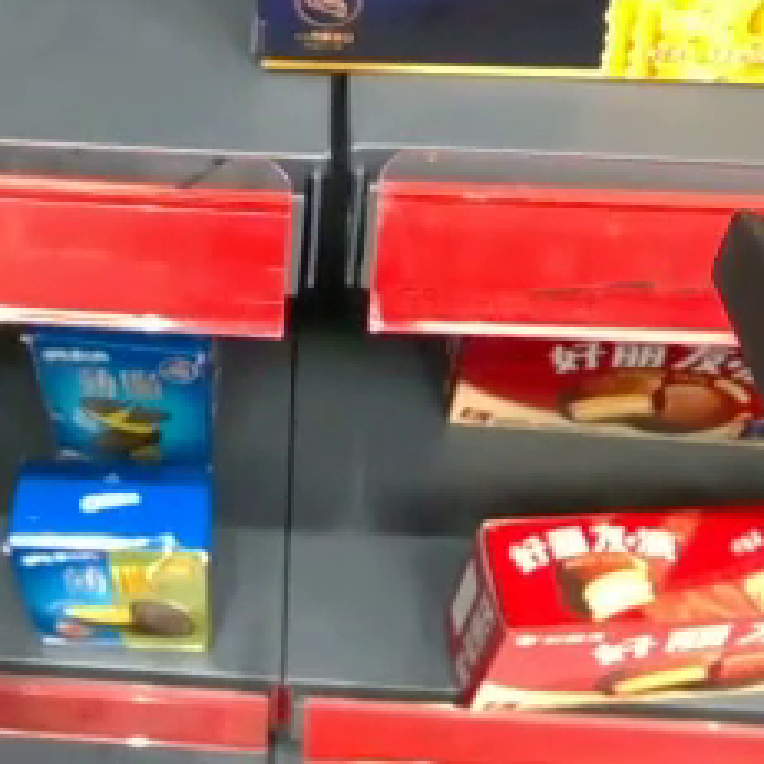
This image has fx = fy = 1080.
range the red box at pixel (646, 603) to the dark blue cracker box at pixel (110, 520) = 0.245 m
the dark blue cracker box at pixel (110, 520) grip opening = 0.093 m
